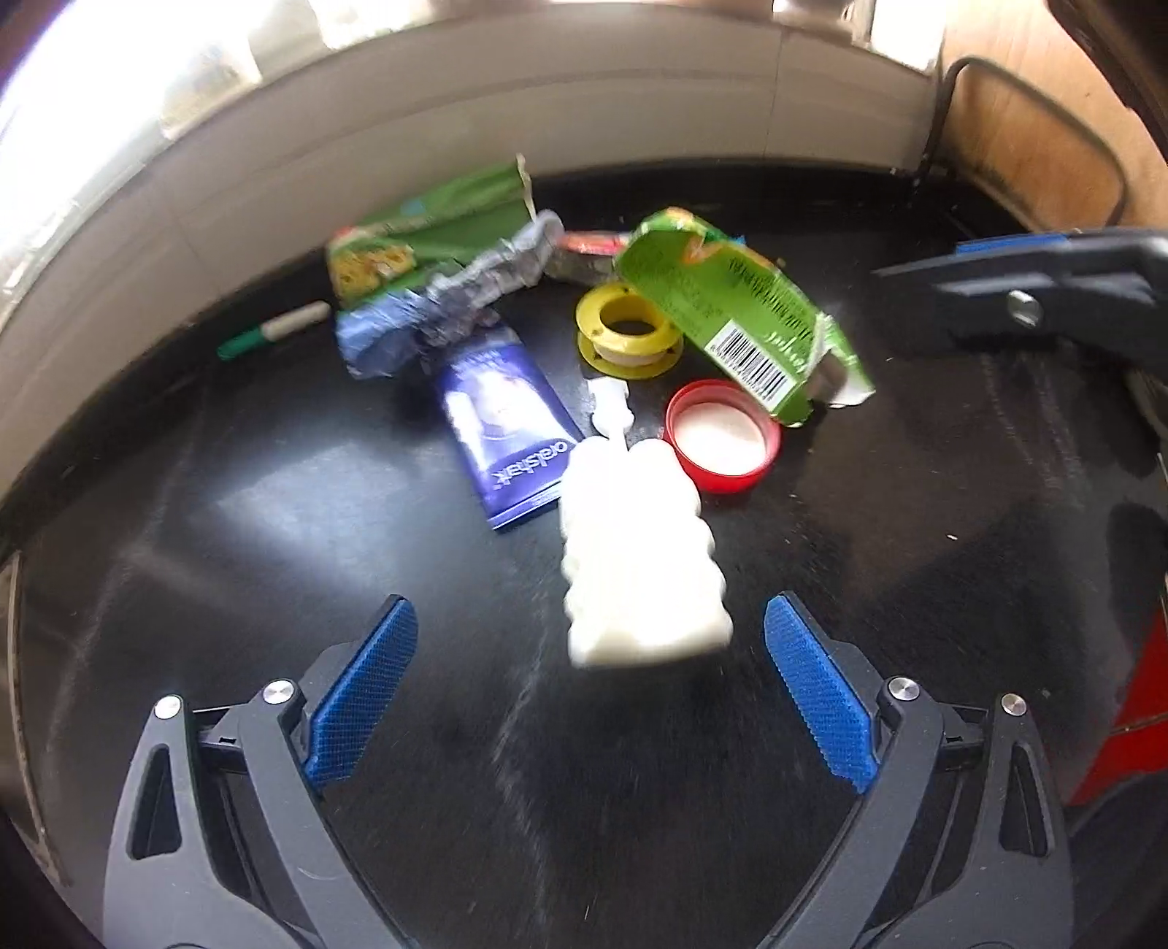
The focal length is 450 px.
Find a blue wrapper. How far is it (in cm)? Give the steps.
Location: (504, 431)
Opposite edges: (459, 444), (560, 400)
Apparent span = sqrt((560 - 459)**2 + (444 - 400)**2) = 110 px
Physical span ~ 5.2 cm
Distance = focal length * physical span / apparent span = 450 * 5.2 / 110 = 21.3 cm
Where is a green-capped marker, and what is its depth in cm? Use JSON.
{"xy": [270, 331], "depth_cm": 23.3}
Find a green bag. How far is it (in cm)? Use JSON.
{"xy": [431, 234], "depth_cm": 20.3}
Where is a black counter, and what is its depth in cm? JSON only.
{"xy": [219, 555], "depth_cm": 18.5}
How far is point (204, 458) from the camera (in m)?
0.21
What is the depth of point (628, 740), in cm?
15.6
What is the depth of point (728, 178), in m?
0.26
